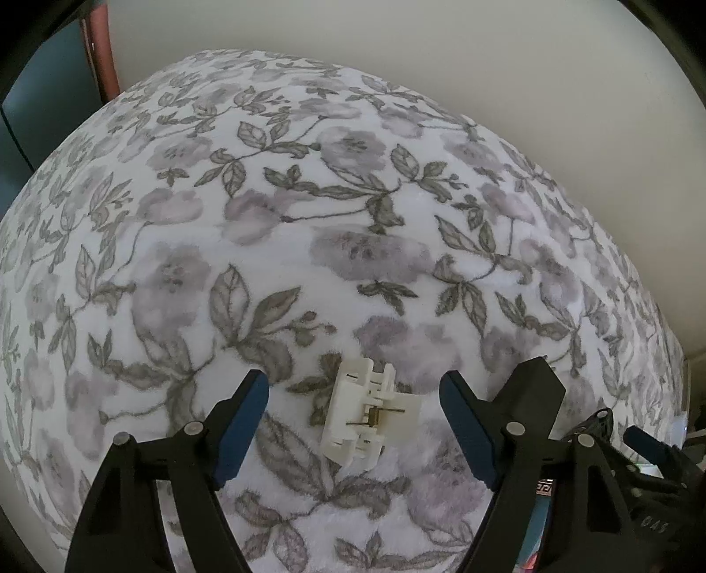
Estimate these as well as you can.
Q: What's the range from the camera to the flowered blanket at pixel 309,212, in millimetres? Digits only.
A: 179
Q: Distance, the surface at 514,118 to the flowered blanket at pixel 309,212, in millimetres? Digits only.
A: 326
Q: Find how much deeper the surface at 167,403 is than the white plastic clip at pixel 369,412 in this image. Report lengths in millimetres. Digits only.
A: 20
